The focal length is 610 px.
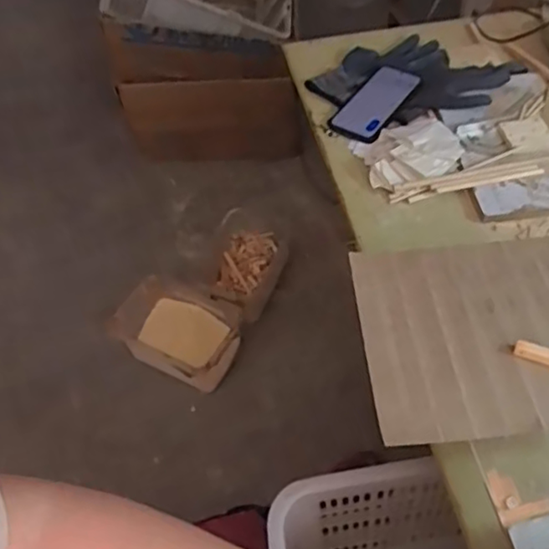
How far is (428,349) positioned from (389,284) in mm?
75

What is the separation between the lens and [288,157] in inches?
74.49

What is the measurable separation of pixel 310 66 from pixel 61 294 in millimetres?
1097

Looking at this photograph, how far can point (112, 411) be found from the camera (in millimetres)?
1423

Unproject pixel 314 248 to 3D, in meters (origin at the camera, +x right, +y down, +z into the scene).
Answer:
(0.103, -0.067, 1.511)

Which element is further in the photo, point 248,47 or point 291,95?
point 291,95

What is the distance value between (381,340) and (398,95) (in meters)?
0.48

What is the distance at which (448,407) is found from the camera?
0.50 meters

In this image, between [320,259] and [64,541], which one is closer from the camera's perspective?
[64,541]

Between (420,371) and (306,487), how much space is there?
21.3 centimetres

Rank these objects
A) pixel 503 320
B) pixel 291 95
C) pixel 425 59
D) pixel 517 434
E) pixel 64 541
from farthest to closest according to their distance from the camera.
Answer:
pixel 291 95
pixel 425 59
pixel 503 320
pixel 517 434
pixel 64 541

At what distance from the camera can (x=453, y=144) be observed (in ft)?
2.59

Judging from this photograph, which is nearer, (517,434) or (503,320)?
(517,434)

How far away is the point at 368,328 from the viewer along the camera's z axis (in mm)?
545

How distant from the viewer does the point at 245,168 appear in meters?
1.93

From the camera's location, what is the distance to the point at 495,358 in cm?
52.6

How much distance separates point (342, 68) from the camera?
0.92 m

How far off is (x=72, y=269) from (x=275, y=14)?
89.5 centimetres

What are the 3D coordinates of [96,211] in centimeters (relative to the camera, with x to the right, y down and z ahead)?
(-53.6, -19.5, 191.9)

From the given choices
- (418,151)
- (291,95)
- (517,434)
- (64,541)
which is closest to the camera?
(64,541)

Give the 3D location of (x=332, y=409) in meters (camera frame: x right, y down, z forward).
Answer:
(0.129, 0.290, 1.310)

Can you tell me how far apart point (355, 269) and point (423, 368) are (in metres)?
0.12

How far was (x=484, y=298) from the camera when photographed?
56.3 cm
